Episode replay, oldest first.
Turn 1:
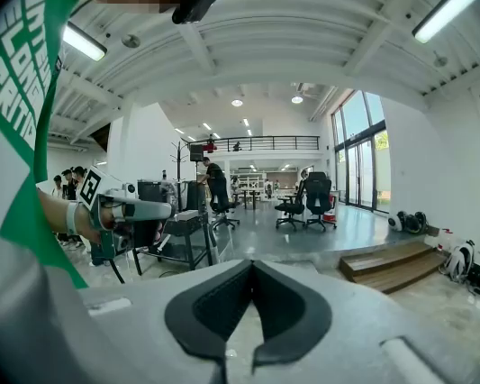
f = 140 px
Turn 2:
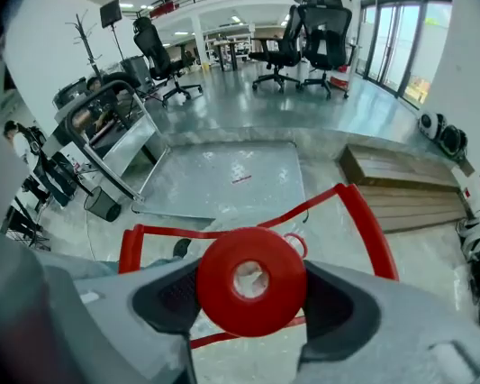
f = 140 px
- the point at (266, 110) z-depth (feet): 3
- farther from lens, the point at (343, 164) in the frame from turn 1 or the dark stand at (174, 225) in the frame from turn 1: point at (343, 164) in the frame from turn 1
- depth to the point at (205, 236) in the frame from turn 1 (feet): 5
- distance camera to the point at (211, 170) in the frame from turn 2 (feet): 3
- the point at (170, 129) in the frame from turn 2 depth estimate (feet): 3
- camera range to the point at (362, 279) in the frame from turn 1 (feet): 3
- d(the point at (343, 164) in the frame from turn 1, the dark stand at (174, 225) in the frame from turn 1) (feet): 18
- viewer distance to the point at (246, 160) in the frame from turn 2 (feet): 3
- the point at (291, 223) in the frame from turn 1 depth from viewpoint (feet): 8
